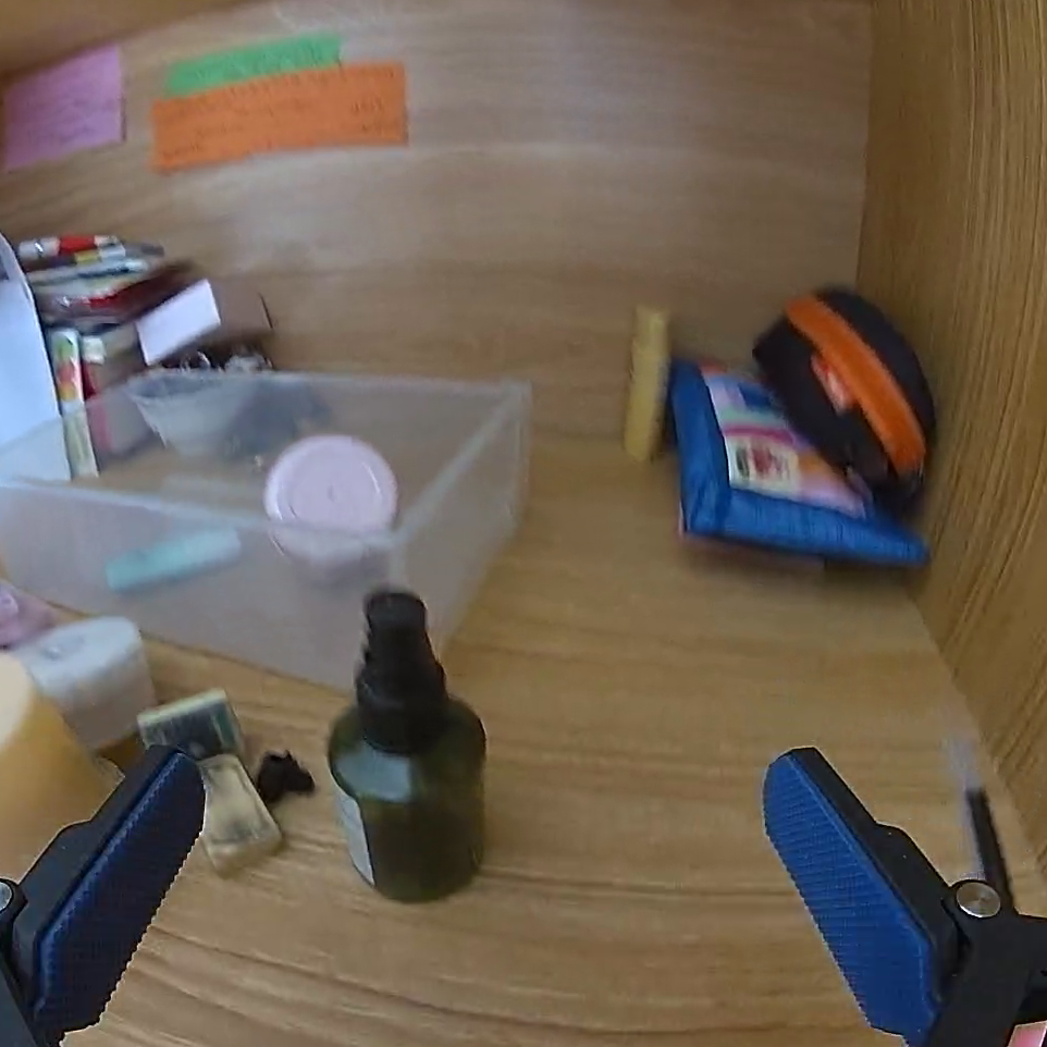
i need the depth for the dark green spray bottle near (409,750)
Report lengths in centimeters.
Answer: It's about 15.6 centimeters away.
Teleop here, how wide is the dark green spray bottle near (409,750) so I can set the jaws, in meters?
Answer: 0.040 meters wide.
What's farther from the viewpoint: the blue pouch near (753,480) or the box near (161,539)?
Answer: My answer is the blue pouch.
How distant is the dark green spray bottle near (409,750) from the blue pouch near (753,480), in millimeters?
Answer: I get 217 millimeters.
